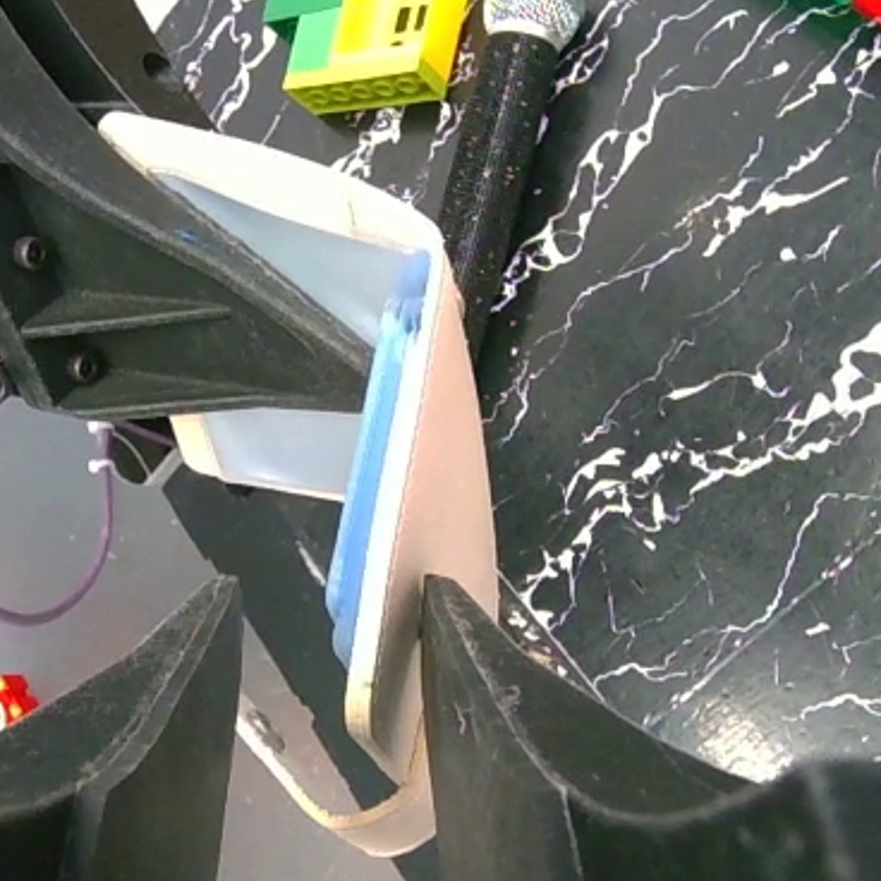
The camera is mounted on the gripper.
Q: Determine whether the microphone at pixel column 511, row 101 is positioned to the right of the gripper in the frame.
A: Yes.
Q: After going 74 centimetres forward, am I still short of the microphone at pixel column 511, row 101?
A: No.
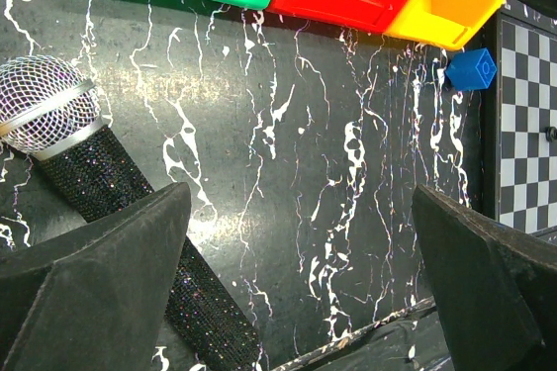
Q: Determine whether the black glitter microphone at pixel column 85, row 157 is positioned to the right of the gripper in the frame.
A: No.
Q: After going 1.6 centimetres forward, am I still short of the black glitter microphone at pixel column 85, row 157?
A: Yes.
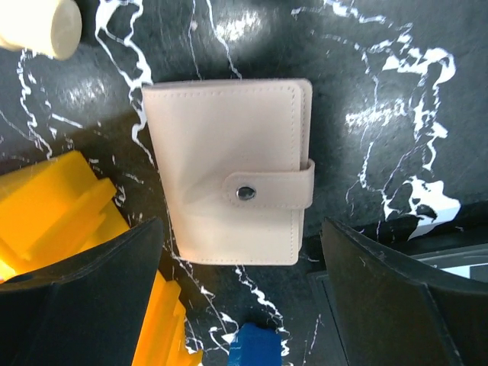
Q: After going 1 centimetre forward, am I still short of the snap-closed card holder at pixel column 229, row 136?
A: Yes.
